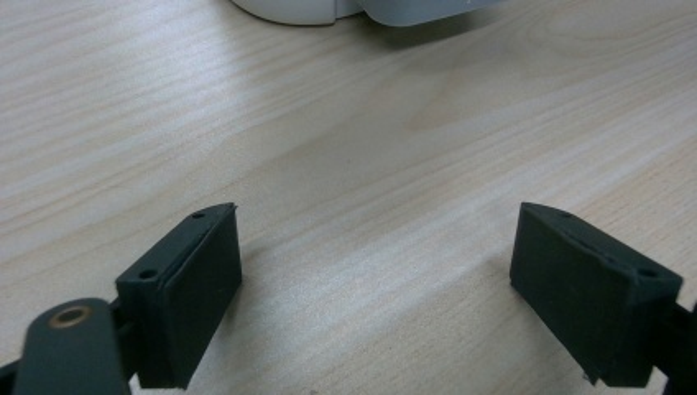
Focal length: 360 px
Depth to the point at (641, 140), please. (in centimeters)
14.1 cm

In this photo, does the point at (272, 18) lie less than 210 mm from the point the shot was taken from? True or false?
true

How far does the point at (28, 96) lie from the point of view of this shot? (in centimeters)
14.1 cm

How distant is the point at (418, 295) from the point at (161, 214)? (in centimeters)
8.8 cm

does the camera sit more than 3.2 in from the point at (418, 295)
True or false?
true

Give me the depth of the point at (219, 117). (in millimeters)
140 mm

